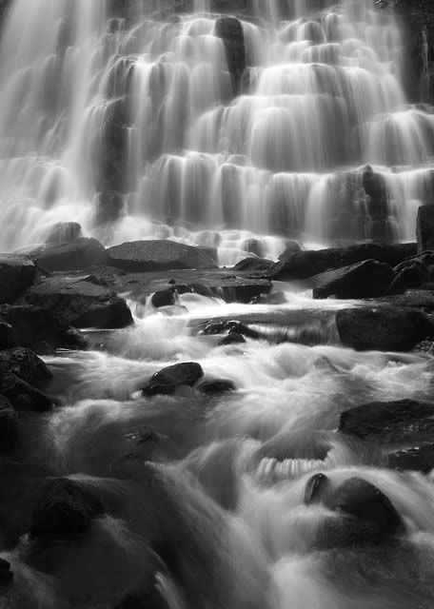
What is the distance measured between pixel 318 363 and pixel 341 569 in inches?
170

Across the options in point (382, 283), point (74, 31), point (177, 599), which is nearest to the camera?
point (177, 599)

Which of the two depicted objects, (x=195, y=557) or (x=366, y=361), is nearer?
(x=195, y=557)

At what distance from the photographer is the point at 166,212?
2230 centimetres

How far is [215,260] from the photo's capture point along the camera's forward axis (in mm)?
18281

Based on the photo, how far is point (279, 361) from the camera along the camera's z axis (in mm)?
8188

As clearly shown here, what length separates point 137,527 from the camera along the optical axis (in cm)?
431

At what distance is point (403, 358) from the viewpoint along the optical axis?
8.05 meters

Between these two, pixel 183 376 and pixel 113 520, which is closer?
pixel 113 520

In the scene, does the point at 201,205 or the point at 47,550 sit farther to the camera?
the point at 201,205

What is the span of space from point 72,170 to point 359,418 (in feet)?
73.5

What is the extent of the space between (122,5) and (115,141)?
17.1 m

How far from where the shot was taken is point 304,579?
385 centimetres

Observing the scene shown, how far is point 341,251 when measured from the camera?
45.7 feet

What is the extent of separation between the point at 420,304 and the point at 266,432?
5037 millimetres

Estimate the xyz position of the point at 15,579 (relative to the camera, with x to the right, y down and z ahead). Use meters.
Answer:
(-1.17, 1.60, 3.52)

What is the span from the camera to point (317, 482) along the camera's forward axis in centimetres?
460

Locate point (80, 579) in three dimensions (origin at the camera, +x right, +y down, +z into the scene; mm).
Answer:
(-815, 1643, 3619)

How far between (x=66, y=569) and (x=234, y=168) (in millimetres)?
19607

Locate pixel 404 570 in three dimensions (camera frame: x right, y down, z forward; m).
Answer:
(1.17, 1.66, 3.79)

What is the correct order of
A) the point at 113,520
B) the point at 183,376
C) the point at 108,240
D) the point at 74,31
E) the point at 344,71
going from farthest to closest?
1. the point at 74,31
2. the point at 344,71
3. the point at 108,240
4. the point at 183,376
5. the point at 113,520

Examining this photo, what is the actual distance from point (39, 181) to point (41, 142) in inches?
162

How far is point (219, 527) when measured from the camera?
14.8ft
